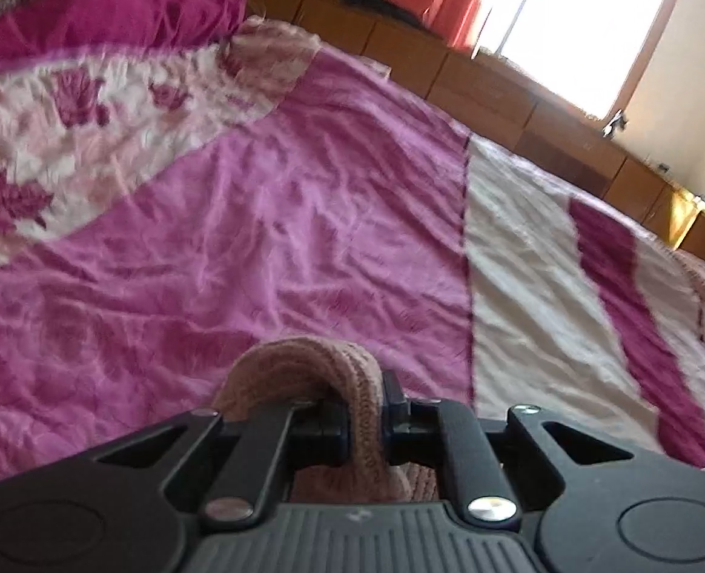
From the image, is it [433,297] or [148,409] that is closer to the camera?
[148,409]

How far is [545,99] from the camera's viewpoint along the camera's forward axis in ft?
6.73

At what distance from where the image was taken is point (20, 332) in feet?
0.84

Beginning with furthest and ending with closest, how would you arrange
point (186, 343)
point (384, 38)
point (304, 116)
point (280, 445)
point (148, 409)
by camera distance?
point (384, 38)
point (304, 116)
point (186, 343)
point (148, 409)
point (280, 445)

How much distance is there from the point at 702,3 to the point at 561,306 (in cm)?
305.1

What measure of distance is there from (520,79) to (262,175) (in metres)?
2.09

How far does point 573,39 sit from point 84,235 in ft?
9.57

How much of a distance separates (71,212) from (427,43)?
2073mm

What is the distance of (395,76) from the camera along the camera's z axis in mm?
2061

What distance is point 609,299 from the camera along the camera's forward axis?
0.74 meters

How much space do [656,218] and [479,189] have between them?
1.97 metres

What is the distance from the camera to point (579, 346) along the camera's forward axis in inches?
22.42

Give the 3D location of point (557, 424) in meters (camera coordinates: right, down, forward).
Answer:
(0.043, 0.029, 0.085)

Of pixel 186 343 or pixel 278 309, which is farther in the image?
pixel 278 309

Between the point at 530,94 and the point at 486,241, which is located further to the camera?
the point at 530,94

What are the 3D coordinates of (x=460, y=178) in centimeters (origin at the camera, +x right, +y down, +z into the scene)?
(20.9, -20.7, 83.7)

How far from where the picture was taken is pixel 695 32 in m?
1.99

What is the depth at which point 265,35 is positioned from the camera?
1.05 meters

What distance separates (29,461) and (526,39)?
2.96 m

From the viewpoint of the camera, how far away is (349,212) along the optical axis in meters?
0.62

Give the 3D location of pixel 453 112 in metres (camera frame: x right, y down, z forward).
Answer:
(0.509, -0.876, 2.123)

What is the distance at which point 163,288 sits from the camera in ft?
1.15

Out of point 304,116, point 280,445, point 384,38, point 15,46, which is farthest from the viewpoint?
point 384,38
